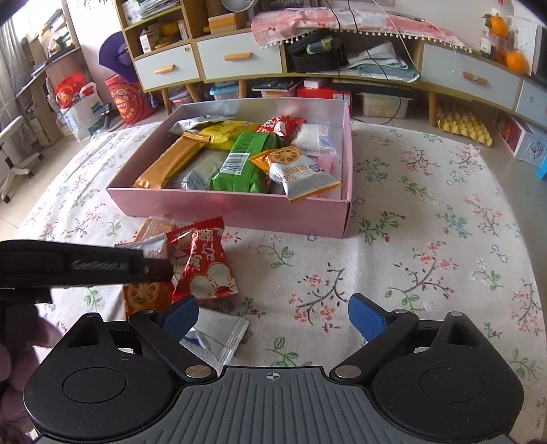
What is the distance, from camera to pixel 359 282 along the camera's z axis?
18.5 centimetres

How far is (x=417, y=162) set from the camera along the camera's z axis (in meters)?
0.266

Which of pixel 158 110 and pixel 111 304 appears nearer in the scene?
pixel 111 304

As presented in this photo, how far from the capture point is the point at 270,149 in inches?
9.36

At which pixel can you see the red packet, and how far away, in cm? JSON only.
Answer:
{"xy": [205, 263], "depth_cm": 18.2}

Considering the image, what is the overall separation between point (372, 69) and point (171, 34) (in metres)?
0.956

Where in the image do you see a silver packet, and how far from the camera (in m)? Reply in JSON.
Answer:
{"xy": [219, 338], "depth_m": 0.163}

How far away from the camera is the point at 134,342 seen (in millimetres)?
76

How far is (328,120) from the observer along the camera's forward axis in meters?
0.313

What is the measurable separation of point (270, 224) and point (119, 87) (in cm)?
147.7

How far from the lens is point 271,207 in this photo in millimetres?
201

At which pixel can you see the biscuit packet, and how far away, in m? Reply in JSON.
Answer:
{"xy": [144, 294], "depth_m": 0.175}

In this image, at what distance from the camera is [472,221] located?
8.03 inches

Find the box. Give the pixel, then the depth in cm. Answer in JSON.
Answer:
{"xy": [232, 208], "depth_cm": 21.3}

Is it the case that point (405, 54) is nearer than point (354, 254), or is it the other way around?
point (354, 254)

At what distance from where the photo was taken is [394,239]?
0.205 m

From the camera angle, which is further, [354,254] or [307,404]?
[354,254]

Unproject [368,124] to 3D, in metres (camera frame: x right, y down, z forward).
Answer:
(0.135, -0.160, 0.324)

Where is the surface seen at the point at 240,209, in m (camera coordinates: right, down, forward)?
(-0.028, -0.022, 0.211)

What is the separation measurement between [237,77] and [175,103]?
15.90 inches

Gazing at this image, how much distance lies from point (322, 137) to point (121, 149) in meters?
0.343
